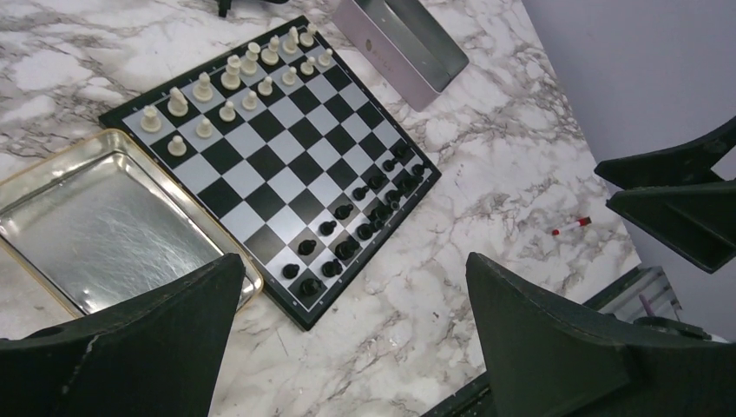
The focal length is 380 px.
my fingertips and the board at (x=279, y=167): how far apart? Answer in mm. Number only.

288

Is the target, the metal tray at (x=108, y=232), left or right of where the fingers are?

left

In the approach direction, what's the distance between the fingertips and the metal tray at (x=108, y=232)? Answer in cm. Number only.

12.1

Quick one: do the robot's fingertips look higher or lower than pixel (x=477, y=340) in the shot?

higher

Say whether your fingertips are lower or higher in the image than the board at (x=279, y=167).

lower

